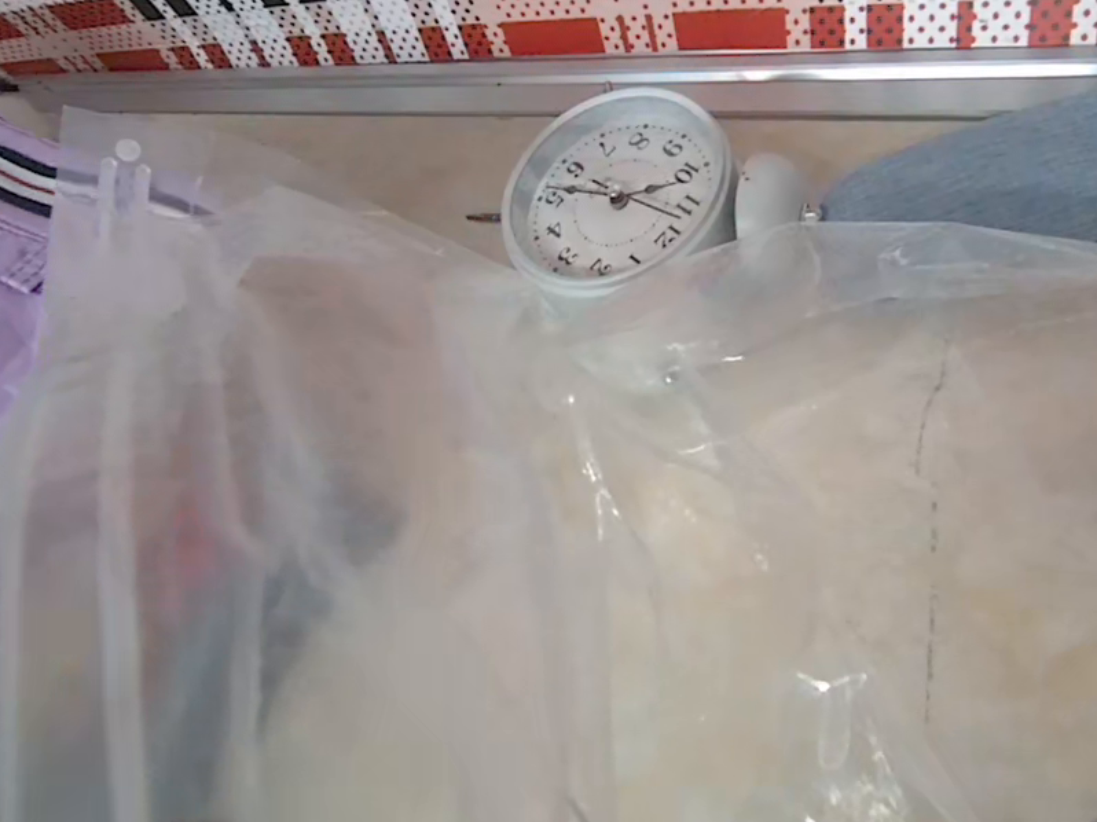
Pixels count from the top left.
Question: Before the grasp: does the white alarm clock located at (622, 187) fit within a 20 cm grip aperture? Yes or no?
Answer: Yes.

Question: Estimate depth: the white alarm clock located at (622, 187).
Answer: 41.0 cm.

